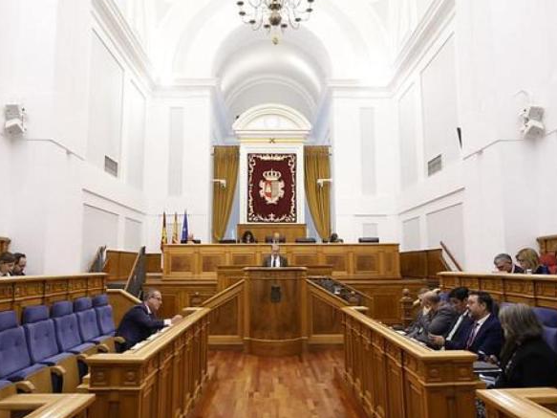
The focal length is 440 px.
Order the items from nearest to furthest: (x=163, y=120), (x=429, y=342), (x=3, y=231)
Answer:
(x=429, y=342), (x=3, y=231), (x=163, y=120)

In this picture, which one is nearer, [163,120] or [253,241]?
[253,241]

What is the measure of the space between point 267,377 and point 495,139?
14.9ft

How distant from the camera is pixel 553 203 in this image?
593 cm

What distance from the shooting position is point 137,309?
387 centimetres

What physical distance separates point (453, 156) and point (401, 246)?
335cm

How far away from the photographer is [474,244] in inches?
273

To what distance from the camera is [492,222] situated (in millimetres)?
6417

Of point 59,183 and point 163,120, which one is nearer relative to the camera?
point 59,183

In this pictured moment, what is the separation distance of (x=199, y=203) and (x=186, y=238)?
4.18 feet

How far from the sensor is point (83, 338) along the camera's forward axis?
4209 mm

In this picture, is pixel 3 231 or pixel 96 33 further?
pixel 96 33

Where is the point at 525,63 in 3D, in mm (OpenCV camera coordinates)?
(3485, -2044, 6354)

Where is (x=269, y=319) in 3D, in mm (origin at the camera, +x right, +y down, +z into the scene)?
(-118, 1478, 5950)

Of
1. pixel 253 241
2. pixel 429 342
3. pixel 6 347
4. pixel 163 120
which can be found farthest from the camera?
pixel 163 120

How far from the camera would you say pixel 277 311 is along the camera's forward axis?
596 cm

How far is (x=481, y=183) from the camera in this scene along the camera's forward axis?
6740 millimetres

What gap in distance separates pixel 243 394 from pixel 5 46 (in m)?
5.72

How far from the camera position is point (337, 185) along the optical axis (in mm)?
11684

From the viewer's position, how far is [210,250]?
874cm

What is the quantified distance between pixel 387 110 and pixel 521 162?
20.0ft

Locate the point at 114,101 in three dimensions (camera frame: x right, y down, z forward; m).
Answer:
(-3.36, -2.18, 9.07)

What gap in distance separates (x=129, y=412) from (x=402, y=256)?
28.4ft
